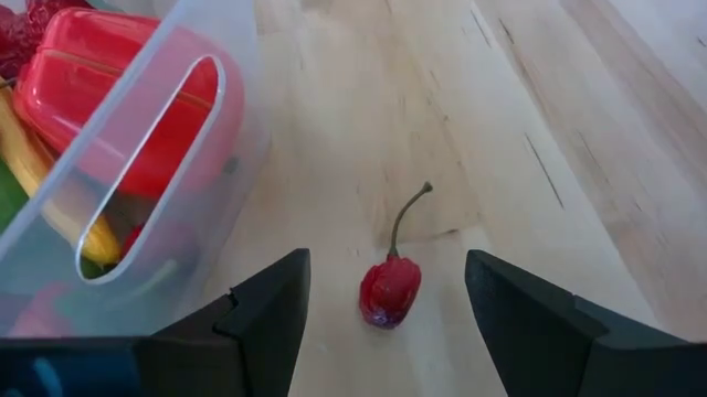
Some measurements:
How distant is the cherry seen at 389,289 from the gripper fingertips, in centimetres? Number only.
0.9
